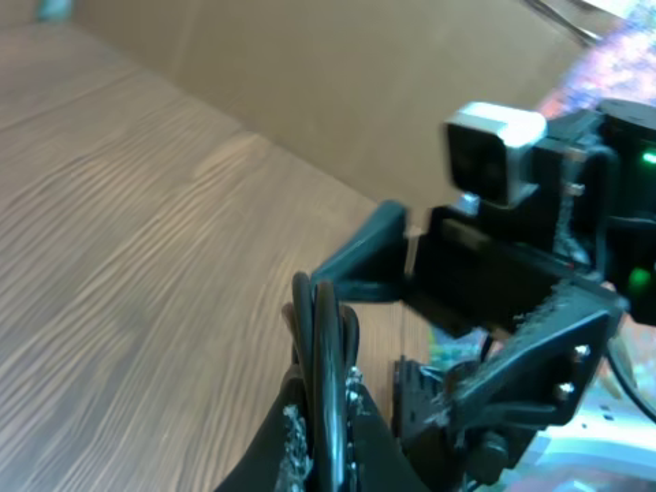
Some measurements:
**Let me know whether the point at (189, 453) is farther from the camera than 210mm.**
Yes

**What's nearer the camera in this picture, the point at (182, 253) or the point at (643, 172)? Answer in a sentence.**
Between the point at (182, 253) and the point at (643, 172), the one closer to the camera is the point at (643, 172).

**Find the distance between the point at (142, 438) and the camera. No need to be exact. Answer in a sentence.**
The point at (142, 438) appears at a camera distance of 371mm.

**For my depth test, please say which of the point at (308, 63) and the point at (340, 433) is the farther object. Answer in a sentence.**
Of the point at (308, 63) and the point at (340, 433), the one with the larger depth is the point at (308, 63).

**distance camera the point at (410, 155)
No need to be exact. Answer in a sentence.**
The distance from the camera to the point at (410, 155) is 845mm.

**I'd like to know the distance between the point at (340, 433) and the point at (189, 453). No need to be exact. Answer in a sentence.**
The straight-line distance between the point at (340, 433) and the point at (189, 453) is 358mm.

